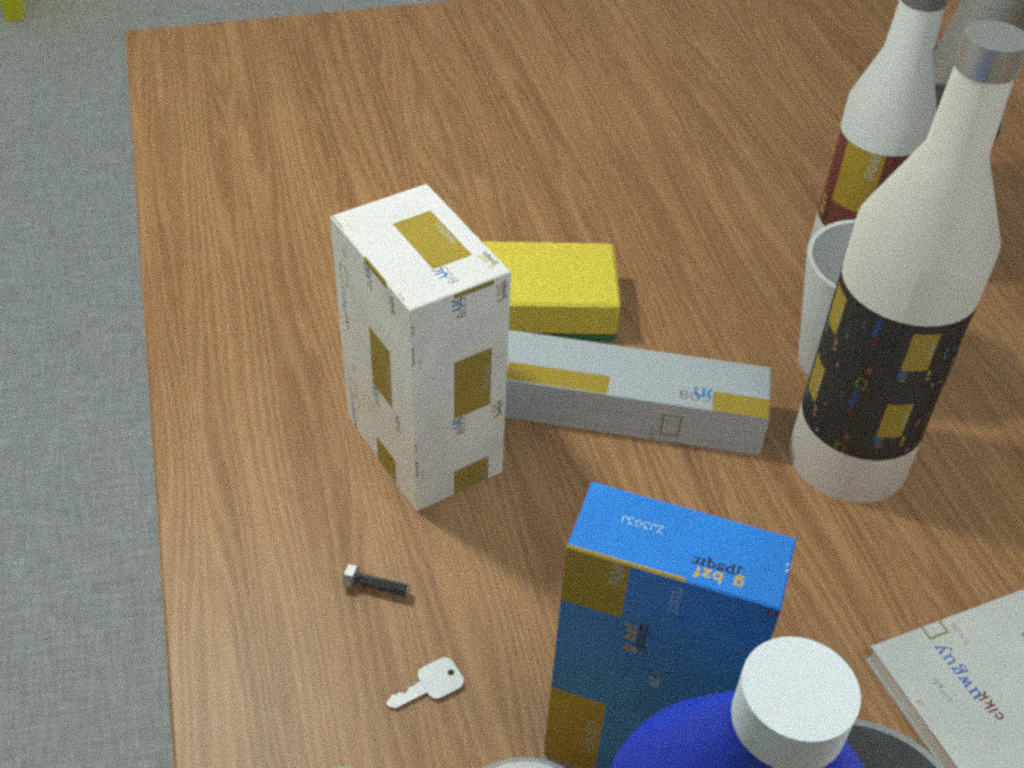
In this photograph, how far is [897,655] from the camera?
2.161 feet

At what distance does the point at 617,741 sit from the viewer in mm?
591

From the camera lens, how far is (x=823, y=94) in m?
1.092

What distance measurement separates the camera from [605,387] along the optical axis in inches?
30.17

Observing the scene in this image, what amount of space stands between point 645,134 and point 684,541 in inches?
23.79

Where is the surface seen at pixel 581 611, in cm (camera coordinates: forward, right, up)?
(52.6, 3.1, -10.0)

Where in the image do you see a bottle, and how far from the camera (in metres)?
(909, 286), 0.631 metres

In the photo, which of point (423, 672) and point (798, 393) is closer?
point (423, 672)

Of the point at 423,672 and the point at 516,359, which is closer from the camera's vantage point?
the point at 423,672

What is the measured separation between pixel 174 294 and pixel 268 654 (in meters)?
0.317

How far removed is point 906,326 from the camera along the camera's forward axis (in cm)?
64.8

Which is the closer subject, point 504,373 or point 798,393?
point 504,373

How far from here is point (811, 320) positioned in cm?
79.6

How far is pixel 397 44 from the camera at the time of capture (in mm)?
1128

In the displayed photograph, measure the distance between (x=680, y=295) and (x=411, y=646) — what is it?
1.162ft

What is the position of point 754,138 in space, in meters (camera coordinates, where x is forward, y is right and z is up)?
(1.037, 0.210, 0.212)

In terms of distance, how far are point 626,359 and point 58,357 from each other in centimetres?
148.3

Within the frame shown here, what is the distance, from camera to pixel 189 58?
1097mm
